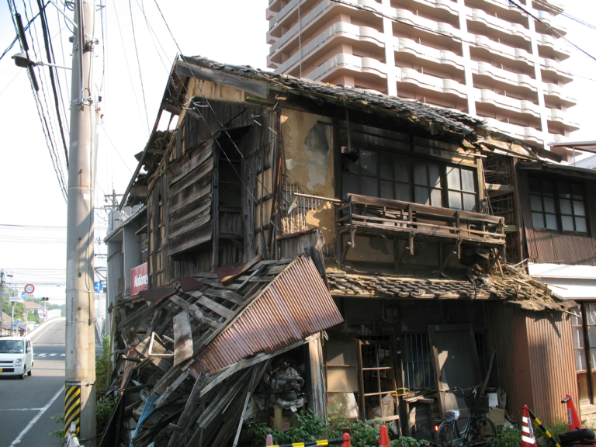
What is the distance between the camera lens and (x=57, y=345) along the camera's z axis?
43812mm

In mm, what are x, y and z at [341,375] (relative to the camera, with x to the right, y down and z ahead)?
(934, 3248, 9445)

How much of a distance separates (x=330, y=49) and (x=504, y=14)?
22723 mm

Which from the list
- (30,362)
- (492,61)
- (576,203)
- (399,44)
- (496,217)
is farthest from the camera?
(492,61)

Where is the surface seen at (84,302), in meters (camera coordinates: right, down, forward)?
(-3.62, 1.34, 7.53)

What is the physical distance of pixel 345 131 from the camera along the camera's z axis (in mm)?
10953

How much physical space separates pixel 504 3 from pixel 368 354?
49.3 metres

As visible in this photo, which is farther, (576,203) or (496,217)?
(576,203)

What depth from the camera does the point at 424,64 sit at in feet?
137

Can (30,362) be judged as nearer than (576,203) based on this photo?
No

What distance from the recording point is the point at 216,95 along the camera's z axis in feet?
41.7

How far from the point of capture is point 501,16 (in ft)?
158

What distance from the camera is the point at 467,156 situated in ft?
43.0

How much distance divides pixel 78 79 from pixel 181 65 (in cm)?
371

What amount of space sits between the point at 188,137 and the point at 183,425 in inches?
373

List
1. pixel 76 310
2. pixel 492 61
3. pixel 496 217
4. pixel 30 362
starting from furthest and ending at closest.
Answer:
pixel 492 61 > pixel 30 362 > pixel 496 217 > pixel 76 310

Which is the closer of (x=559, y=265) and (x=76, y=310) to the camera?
(x=76, y=310)

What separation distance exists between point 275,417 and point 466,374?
18.3 ft

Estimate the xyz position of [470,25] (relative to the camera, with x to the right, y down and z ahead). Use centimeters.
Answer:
(1758, -2011, 4516)

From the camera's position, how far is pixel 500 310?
11.5 m

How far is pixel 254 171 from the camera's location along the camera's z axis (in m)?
11.1

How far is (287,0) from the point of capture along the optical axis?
44156 mm

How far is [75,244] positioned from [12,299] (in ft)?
168
